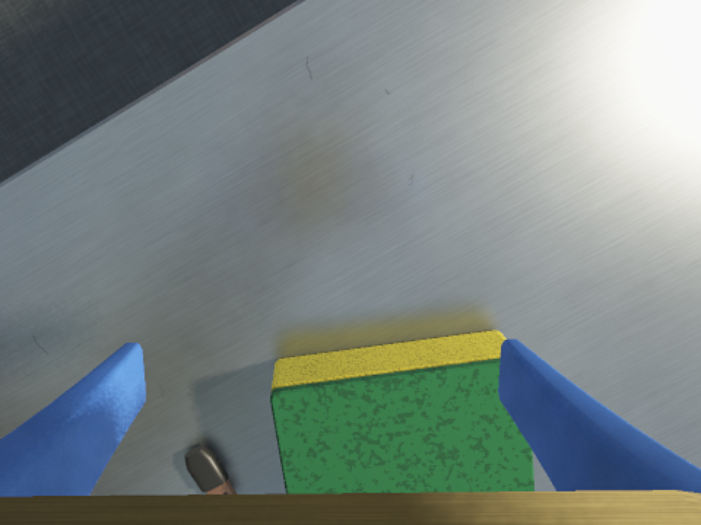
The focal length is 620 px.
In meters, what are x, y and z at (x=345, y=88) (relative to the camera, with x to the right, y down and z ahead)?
(-0.002, -0.078, 0.277)

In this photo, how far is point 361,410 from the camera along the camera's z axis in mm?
273

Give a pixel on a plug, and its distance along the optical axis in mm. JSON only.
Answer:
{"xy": [208, 471], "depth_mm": 310}

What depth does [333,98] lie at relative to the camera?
0.278 m

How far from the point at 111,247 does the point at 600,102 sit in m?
0.236

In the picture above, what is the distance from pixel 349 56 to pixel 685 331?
214mm

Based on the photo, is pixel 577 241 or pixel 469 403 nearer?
pixel 469 403

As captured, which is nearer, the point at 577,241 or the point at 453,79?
the point at 453,79

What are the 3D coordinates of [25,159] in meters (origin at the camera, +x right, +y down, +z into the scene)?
(-0.504, -0.160, 0.934)

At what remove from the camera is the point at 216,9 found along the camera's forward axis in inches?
35.42

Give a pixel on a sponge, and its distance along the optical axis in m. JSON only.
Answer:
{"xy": [399, 420], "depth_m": 0.275}

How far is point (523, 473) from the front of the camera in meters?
0.285

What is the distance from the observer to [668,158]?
0.966 feet

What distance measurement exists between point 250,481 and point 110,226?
0.150 metres

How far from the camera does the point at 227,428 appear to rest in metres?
0.315

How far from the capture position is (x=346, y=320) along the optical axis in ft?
0.998

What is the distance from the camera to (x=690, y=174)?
297 mm

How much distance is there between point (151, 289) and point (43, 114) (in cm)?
76.5
